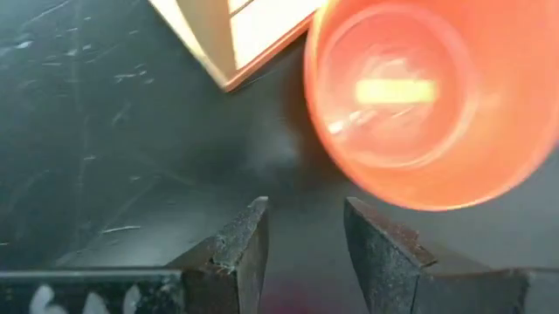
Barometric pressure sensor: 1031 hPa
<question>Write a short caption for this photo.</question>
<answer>Gripper above a dark, scuffed surface</answer>
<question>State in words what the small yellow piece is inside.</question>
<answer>The yellow piece is inside the round orange container.</answer>
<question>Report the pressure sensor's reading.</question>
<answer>The pressure sensor reads 1031 hPa.</answer>
<question>how far away is pixel (x=266, y=25) from the camera in this shot
Measure in inches.</question>
<answer>Estimated at 5.7 in.</answer>
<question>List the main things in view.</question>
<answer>orange bowl or cup, yellow piece, wooden-looking object, gripper jaws, dark surface</answer>
<question>Okay, pixel (x=522, y=170) versus the bowl located at (x=427, y=96): which one's closer to the camera?</question>
<answer>Pretty sure it's pixel (x=522, y=170).</answer>
